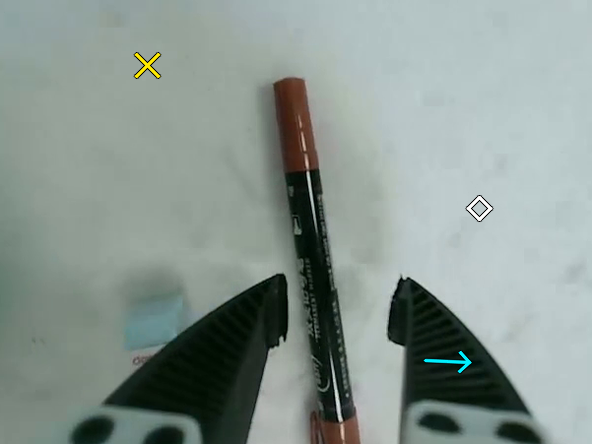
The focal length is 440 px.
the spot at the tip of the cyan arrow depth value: 9.7 cm
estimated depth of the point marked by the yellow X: 14.5 cm
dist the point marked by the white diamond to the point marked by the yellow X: 12.2 cm
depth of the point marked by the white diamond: 15.6 cm
